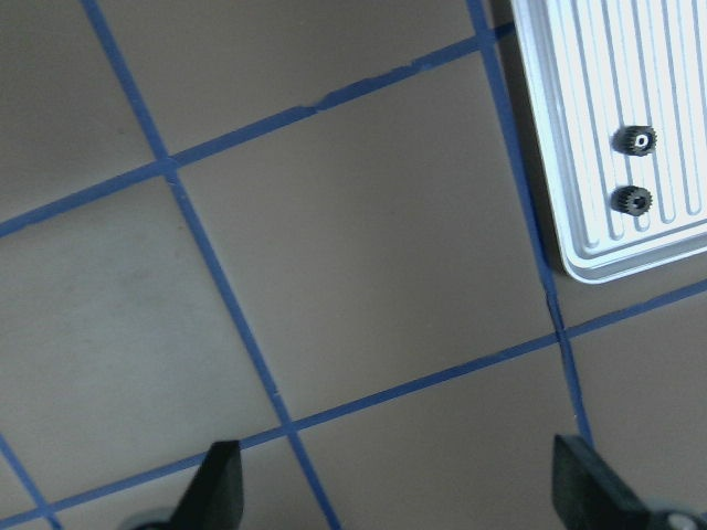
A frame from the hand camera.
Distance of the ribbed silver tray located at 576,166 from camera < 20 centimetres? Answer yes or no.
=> No
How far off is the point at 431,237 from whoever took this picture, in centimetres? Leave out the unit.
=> 39.7
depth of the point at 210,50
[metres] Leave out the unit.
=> 0.351
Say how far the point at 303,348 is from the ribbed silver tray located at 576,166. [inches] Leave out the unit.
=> 10.0
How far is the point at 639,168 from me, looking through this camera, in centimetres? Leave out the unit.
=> 38.2
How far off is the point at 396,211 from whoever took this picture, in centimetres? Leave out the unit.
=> 38.9
